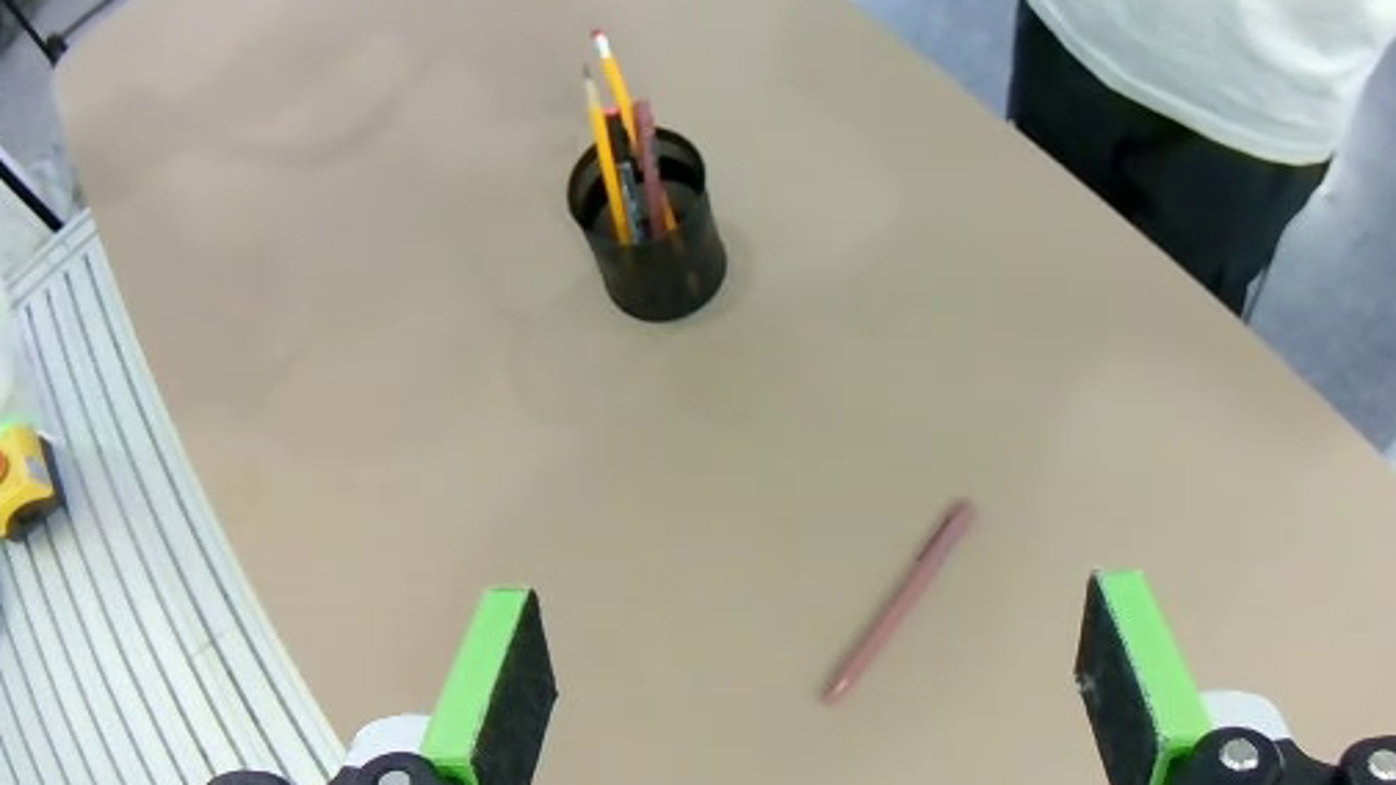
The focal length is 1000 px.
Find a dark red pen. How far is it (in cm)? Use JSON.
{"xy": [902, 601], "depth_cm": 54.4}
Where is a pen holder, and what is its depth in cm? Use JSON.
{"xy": [656, 250], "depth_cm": 56.6}
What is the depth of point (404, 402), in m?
0.621
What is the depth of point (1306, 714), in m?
0.498
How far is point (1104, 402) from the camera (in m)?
0.595
